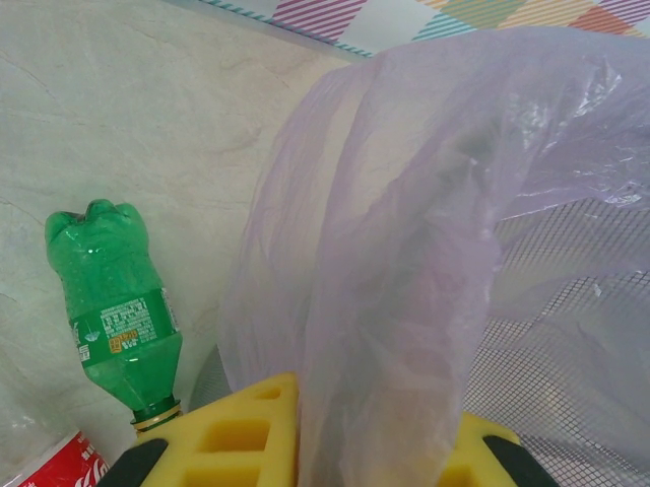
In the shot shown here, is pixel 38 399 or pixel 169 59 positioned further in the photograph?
pixel 169 59

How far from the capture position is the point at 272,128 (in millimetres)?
402

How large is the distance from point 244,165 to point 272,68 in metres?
0.123

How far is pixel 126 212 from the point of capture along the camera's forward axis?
0.940 ft

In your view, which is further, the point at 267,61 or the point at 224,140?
the point at 267,61

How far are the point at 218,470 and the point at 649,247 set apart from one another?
23.6 centimetres

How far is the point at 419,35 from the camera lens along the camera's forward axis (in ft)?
1.633

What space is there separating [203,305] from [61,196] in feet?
0.438

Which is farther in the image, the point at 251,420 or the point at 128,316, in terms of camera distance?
the point at 128,316

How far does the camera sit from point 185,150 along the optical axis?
35.0 cm

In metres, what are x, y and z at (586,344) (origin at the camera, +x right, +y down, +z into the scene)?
(0.165, 0.062, 0.244)

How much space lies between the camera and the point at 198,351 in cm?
31.4

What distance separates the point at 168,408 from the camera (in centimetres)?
25.8

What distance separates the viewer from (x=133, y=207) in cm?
29.8

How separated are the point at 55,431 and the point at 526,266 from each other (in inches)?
12.53

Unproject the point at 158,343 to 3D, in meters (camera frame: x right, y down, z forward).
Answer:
(-0.102, 0.063, 0.253)

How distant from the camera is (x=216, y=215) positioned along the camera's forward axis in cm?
35.0
